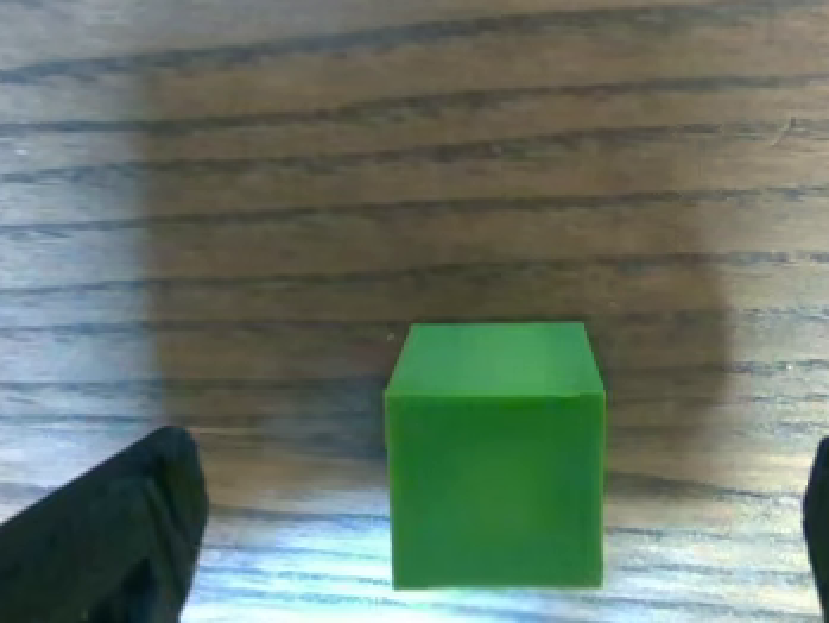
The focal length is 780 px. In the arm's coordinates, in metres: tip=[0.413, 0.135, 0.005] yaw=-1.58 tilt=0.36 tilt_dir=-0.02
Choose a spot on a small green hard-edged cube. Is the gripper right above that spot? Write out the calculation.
Small green hard-edged cube: at (495, 391)
Where the gripper would land: (502, 475)
Gap right in the picture ≈ -0.001 m
Gap up in the picture ≈ 0.012 m
Picture right, in the arm's axes = (cos(yaw), sin(yaw)) = (cos(-1.58), sin(-1.58)) = (-0.009, -1.000)
Picture up, in the arm's axes = (-sin(yaw), cos(yaw)) = (1.000, -0.009)
Move = gap right · picture right + gap up · picture up = -0.001 · (-0.009, -1.000) + 0.012 · (1.000, -0.009) = (0.012, 0.001) m
Goal = tip + move = (0.413, 0.135) + (0.012, 0.001) = (0.425, 0.136) m
Distance to move = √(0.012² + 0.001²) = 0.012 m
Lined up (within 0.02 m)? 0.012 < 0.02, so yes
